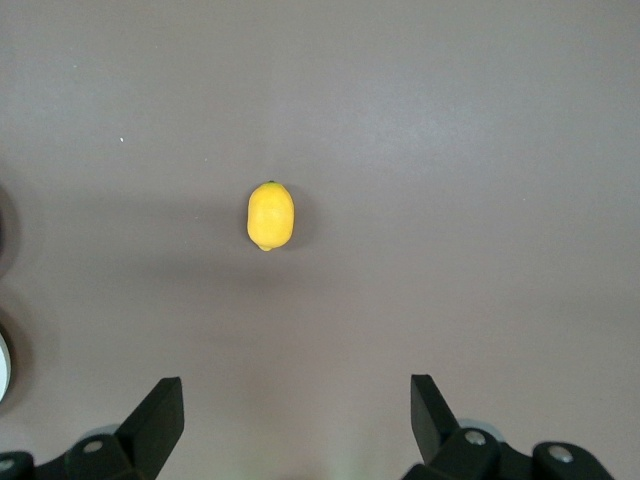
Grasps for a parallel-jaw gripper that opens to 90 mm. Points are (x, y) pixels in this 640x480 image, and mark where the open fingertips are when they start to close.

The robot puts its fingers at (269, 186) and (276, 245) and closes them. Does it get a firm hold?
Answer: No

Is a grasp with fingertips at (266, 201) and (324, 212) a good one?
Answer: No

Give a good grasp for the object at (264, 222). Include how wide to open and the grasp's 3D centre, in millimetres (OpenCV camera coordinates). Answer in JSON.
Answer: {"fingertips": [[243, 213], [302, 219]], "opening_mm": 81, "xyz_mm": [-67, -34, 528]}

